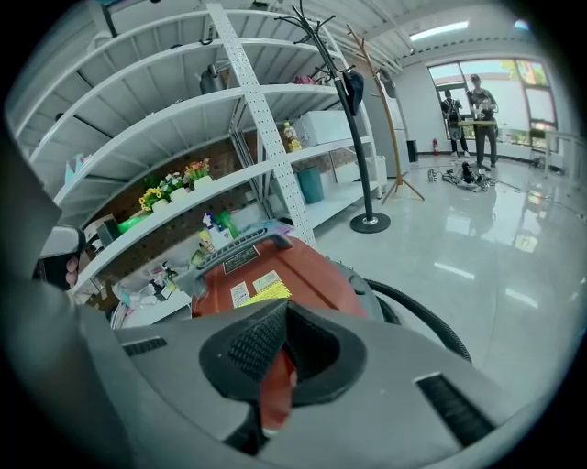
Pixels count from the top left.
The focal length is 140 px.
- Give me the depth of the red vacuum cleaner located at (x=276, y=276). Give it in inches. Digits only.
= 6.3
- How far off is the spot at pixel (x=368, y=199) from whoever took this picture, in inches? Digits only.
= 33.6
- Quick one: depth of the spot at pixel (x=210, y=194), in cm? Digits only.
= 55.0
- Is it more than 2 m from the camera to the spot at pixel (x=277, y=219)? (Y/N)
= N
